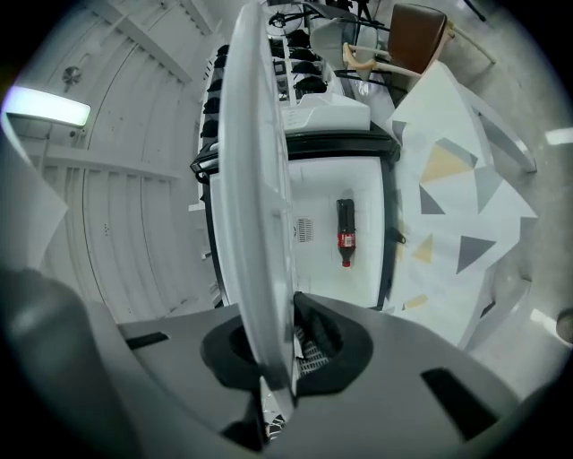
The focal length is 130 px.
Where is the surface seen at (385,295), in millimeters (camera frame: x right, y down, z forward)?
(248, 172, 284)

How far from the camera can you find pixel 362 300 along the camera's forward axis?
1.029 ft

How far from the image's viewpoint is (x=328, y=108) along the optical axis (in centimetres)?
20.5

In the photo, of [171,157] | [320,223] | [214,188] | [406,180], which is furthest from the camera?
[171,157]

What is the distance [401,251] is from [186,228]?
2295 mm

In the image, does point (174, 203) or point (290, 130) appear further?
point (174, 203)

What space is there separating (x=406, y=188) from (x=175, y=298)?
2.39 metres

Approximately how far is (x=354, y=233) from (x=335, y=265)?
14.2 centimetres

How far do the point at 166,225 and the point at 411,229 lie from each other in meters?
2.23

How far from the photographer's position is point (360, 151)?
0.25m

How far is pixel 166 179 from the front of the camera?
56.27 inches

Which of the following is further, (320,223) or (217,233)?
(320,223)

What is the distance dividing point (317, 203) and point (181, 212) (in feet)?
6.70

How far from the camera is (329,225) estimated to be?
47.5 centimetres

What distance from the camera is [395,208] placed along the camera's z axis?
0.26 meters

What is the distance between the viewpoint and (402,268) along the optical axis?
0.25m

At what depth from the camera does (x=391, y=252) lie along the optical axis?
0.27 meters

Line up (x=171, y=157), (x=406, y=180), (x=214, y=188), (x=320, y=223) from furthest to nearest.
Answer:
1. (x=171, y=157)
2. (x=320, y=223)
3. (x=214, y=188)
4. (x=406, y=180)

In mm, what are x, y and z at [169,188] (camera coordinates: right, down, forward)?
(-1654, -553, 1480)

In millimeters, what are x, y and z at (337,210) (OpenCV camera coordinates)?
(170, -65, 460)

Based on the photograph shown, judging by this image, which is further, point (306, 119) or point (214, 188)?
point (214, 188)

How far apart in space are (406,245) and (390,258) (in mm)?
51

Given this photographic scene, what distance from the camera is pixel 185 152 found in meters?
1.60
